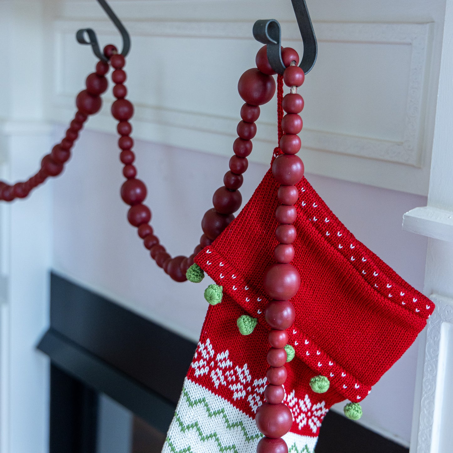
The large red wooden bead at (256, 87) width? 1.4 inches
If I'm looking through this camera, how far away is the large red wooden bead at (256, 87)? 29.9 inches
